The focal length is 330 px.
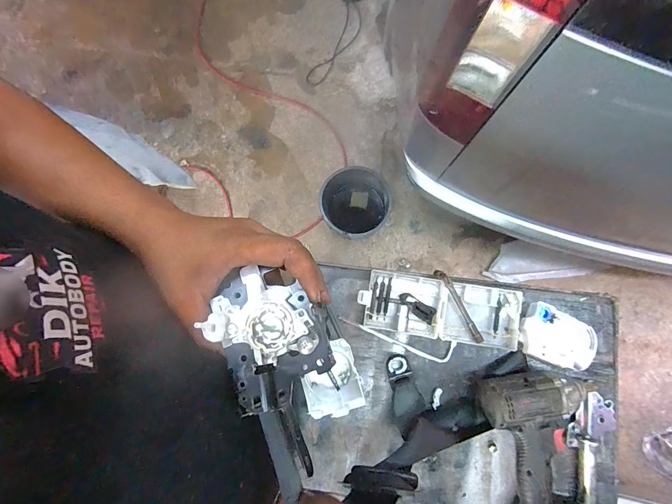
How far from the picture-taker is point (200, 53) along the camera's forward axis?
1.582 meters

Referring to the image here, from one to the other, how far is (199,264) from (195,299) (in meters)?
0.029

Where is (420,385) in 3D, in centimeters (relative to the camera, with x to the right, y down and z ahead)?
(12.5, 19.8, 49.3)

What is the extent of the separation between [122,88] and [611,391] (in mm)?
2013

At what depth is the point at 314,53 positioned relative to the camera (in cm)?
160.9

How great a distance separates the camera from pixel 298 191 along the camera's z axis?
1510 mm

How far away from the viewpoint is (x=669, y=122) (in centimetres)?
87.5

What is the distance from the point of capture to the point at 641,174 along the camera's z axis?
100.3 centimetres

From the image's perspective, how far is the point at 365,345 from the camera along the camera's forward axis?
1.656 feet

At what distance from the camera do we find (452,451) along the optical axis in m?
0.479

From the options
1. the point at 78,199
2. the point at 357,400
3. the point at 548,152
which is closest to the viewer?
the point at 78,199

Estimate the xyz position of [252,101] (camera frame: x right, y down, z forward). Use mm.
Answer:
(-380, -690, 1530)

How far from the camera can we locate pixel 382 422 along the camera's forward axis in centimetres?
48.7

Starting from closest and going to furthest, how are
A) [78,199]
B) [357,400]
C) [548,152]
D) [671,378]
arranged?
[78,199] < [357,400] < [548,152] < [671,378]

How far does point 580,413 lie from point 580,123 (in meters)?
0.809

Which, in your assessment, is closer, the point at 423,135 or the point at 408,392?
the point at 408,392

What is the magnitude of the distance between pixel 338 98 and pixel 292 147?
32.5cm

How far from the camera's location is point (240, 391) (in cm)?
25.6

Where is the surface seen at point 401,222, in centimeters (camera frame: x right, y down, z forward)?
(28.1, -12.8, 143.6)

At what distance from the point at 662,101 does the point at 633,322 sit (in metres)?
0.943

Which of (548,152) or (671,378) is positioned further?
(671,378)

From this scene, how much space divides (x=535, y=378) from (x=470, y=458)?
0.490 feet

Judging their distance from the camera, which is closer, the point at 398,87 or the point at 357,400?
the point at 357,400
